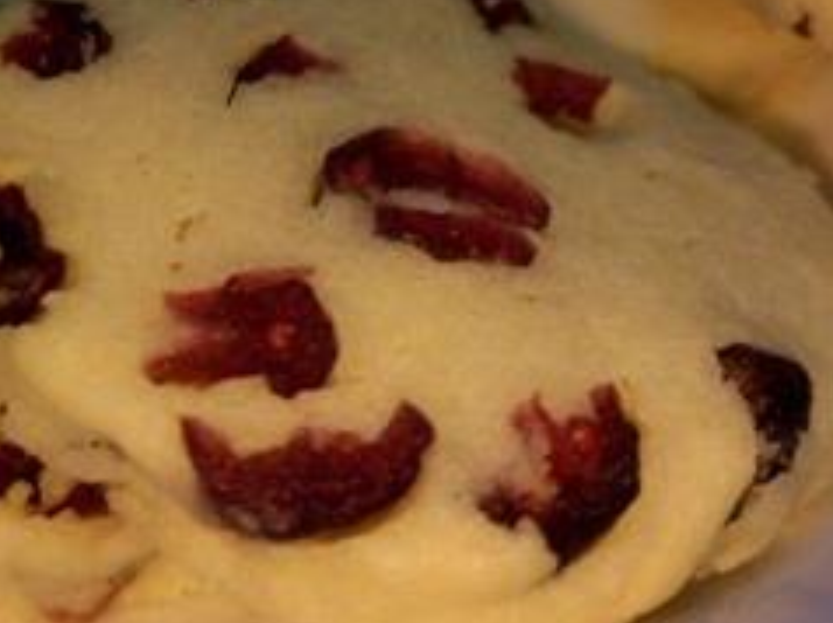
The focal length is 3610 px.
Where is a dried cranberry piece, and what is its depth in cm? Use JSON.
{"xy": [309, 477], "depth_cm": 19.0}
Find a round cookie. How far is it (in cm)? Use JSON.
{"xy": [393, 292], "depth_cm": 19.7}
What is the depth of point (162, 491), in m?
0.190
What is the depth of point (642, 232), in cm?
20.5
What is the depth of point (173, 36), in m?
0.211
